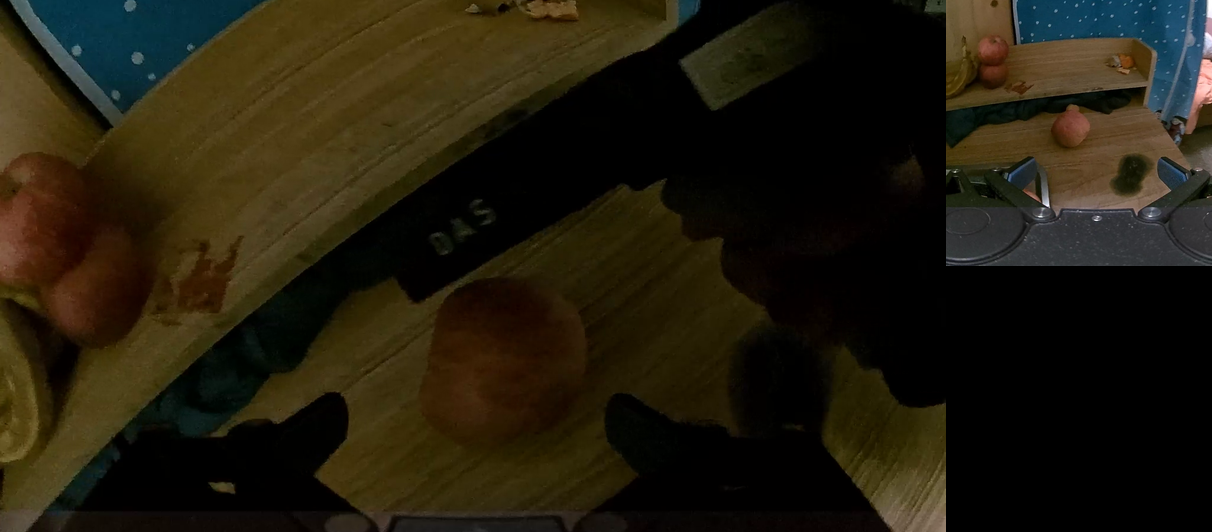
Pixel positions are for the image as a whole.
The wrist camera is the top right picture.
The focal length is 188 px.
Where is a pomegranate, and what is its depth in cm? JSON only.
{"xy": [1071, 127], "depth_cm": 30.1}
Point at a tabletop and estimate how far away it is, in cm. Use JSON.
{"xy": [1094, 140], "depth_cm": 35.3}
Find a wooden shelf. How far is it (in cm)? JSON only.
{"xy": [1069, 71], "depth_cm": 42.7}
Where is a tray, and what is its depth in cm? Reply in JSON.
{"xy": [1044, 181], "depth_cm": 26.5}
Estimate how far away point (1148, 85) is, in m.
0.412
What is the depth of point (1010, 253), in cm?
3.4
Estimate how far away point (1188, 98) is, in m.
0.525
